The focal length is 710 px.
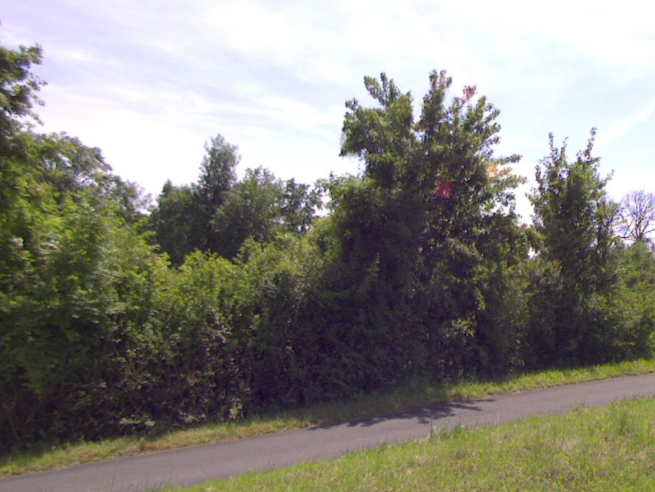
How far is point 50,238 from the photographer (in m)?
11.9

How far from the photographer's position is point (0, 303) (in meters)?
11.2

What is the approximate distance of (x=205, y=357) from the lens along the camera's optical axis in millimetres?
12249

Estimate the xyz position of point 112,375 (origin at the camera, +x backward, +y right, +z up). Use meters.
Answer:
(-12.06, -3.52, -2.07)

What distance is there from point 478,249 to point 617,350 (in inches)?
181

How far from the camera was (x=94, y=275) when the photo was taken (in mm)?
11655

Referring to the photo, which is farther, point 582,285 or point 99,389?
point 582,285

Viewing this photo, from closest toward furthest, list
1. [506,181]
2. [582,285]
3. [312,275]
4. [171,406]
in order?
1. [171,406]
2. [312,275]
3. [506,181]
4. [582,285]

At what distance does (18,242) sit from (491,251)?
9.40 m

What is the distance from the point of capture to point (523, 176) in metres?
15.2

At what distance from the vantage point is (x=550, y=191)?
1880 centimetres

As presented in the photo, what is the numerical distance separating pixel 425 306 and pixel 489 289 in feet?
7.60

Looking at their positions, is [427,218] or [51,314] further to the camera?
[427,218]

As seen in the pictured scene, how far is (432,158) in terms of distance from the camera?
48.0ft

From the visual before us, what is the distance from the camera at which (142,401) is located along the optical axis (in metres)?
12.1

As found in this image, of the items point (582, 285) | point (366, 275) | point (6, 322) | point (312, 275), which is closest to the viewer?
point (6, 322)

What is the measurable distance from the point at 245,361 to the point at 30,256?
3.80m

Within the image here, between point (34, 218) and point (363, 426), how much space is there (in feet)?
24.5

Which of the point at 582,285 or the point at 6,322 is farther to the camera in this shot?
the point at 582,285

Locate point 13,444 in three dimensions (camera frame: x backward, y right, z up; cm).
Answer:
(-1072, -454, -280)

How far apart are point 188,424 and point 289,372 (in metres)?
2.01

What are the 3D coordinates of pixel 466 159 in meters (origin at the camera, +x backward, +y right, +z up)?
(-14.43, 2.86, 1.72)

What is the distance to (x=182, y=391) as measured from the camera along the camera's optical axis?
1191 cm
